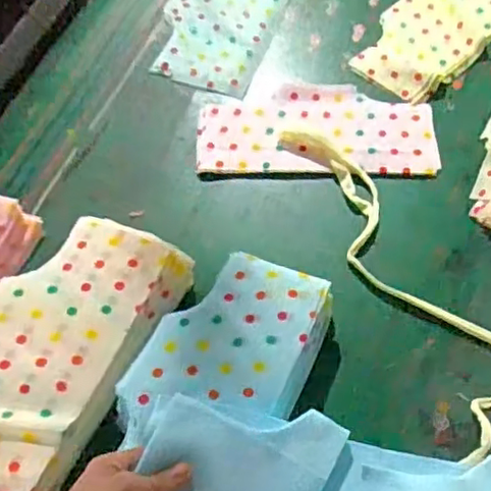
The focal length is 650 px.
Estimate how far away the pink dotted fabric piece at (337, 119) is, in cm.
80.8
